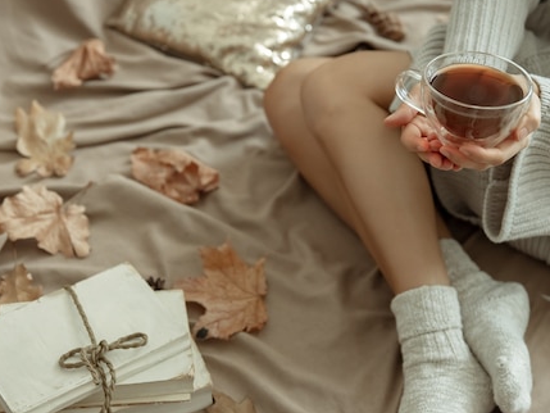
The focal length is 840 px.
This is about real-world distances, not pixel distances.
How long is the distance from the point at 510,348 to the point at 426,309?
12cm

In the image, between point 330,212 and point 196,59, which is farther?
point 196,59

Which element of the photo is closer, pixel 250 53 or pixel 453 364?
pixel 453 364

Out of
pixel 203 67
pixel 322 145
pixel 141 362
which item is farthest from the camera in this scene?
pixel 203 67

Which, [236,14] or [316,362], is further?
[236,14]

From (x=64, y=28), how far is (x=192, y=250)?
24.3 inches

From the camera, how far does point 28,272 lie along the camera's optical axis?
1261 mm

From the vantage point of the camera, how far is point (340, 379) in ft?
3.92

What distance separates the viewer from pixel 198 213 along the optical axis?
1.39 metres

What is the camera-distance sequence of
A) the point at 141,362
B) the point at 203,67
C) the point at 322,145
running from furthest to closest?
the point at 203,67 > the point at 322,145 > the point at 141,362

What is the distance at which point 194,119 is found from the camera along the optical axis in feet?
5.19

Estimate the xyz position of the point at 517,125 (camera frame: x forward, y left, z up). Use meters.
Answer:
(0.98, -0.28, 0.09)

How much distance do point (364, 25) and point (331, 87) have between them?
0.55 meters

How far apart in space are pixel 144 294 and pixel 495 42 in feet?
1.97

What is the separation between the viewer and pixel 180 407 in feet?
3.62

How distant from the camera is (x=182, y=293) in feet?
3.85

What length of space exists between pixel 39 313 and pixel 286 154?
60 centimetres

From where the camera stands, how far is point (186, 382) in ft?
3.50

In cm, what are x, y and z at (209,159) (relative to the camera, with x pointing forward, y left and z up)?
(151, 12, 8)

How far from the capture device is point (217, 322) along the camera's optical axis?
1.23 metres

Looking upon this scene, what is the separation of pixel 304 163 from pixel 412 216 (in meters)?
0.27

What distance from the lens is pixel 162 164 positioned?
58.0 inches

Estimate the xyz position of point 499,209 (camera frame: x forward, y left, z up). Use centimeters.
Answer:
(115, -30, 0)
